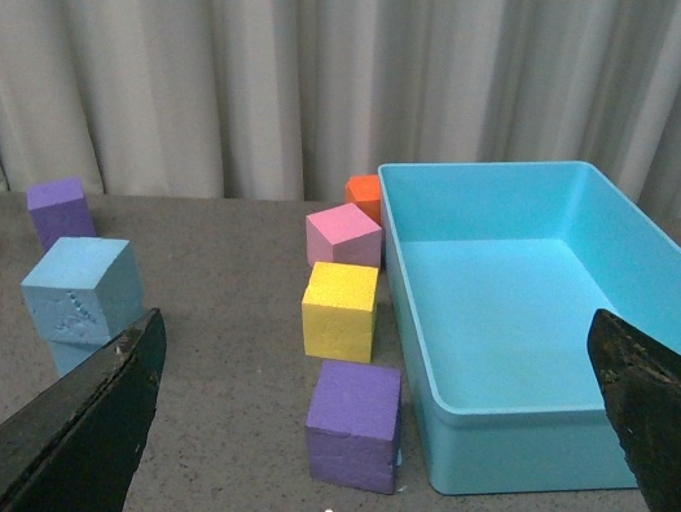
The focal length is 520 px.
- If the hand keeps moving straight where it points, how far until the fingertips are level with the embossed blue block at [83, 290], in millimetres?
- ~214 millimetres
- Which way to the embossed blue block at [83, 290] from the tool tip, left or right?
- left
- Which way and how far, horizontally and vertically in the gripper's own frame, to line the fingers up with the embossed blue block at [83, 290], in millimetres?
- 183 millimetres to the left, then 168 millimetres down
